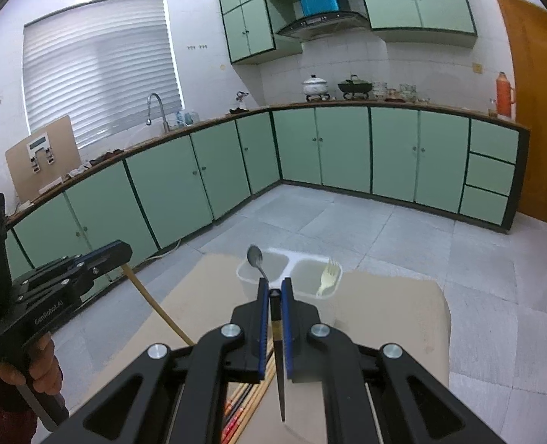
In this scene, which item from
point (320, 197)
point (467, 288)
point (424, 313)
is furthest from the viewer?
point (320, 197)

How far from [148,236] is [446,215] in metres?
2.11

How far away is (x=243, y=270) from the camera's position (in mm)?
358

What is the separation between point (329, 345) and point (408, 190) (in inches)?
69.64

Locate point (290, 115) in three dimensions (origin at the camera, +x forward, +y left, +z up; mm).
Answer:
(1888, -144, 920)

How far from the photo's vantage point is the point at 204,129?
1535 millimetres

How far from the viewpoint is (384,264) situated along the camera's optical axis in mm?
1143

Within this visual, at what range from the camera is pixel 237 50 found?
6.335 feet

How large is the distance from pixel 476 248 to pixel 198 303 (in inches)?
60.62

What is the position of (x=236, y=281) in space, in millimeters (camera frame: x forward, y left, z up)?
(502, 82, -132)

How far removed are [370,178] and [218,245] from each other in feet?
4.08

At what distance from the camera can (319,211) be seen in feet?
5.70

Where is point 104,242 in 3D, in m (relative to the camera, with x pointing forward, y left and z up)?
(1.192, 1.058, -0.118)

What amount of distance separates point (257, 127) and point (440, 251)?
1.71 meters

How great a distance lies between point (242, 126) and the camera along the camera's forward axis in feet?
5.94

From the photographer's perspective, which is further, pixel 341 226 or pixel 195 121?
pixel 195 121

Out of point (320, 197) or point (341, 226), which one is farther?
point (320, 197)

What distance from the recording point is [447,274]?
960 mm

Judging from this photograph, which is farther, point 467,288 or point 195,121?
point 195,121

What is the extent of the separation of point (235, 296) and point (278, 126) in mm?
1887

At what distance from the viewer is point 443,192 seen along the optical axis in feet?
4.32

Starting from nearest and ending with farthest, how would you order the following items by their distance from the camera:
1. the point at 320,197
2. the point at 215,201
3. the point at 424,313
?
the point at 424,313 → the point at 215,201 → the point at 320,197

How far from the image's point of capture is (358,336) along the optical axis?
335 millimetres
